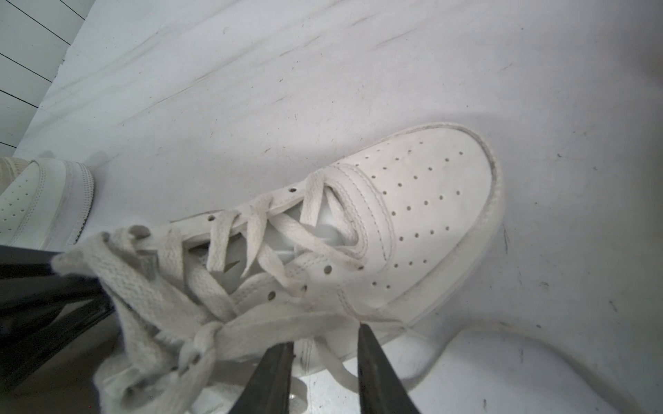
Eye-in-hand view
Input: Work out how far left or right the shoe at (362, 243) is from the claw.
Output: Right by 0.018 m.
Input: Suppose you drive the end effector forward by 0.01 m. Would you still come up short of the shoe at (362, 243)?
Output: Yep.
